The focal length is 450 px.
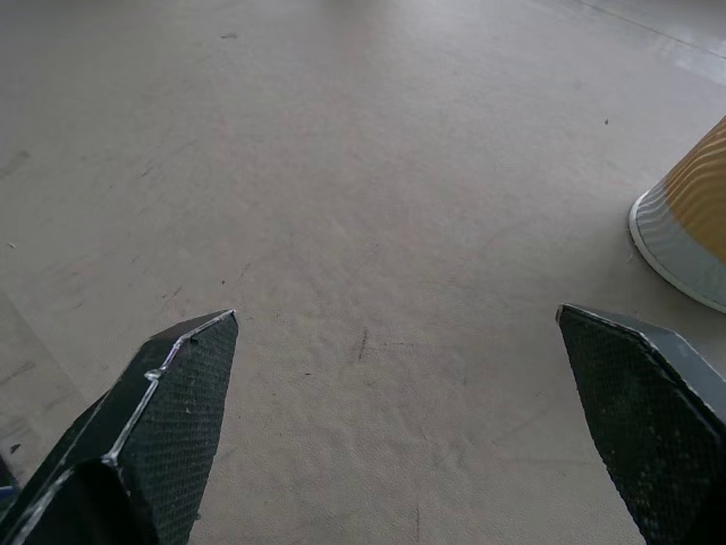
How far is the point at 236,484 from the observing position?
4.55 inches

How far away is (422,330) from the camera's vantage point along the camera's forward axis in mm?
147

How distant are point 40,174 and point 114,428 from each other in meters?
0.166

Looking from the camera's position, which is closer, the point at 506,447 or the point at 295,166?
the point at 506,447

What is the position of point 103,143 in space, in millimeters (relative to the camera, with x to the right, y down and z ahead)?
(-111, -57, 192)

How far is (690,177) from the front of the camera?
0.550 feet

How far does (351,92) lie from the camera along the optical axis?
0.734 feet

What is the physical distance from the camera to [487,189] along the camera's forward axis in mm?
188

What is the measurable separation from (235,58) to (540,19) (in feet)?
0.649

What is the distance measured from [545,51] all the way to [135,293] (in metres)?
0.258

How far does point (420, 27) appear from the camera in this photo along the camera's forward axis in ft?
0.882

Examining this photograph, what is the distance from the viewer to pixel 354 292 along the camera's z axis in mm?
155

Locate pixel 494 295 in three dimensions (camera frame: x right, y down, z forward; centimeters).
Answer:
(4.8, 0.7, 15.7)

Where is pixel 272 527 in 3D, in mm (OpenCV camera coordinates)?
(-21, 63, 110)

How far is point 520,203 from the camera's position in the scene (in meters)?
0.184

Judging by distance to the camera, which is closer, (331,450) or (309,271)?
(331,450)

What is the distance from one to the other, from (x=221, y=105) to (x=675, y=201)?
7.96 inches

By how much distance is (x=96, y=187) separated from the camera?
17.6 centimetres

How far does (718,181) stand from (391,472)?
0.153m

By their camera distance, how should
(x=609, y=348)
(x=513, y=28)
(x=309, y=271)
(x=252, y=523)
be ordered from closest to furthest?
(x=609, y=348) < (x=252, y=523) < (x=309, y=271) < (x=513, y=28)

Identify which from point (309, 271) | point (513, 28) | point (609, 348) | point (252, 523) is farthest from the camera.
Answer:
point (513, 28)

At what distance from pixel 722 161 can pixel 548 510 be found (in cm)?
13.6

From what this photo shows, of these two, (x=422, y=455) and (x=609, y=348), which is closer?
(x=609, y=348)
